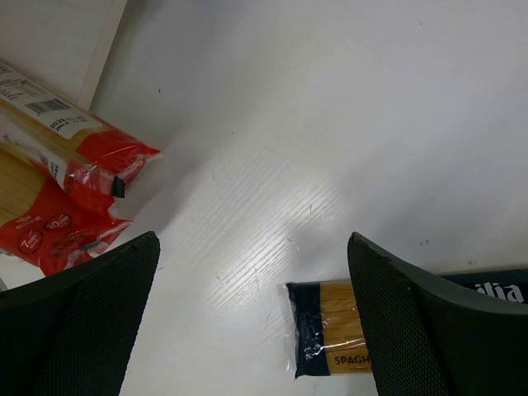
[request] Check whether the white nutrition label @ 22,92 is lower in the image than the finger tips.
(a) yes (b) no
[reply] b
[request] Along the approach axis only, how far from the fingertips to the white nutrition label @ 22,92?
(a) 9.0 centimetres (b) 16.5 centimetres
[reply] b
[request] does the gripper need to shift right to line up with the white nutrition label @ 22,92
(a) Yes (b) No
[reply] b
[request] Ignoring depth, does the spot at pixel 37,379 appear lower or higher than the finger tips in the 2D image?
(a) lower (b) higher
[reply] a
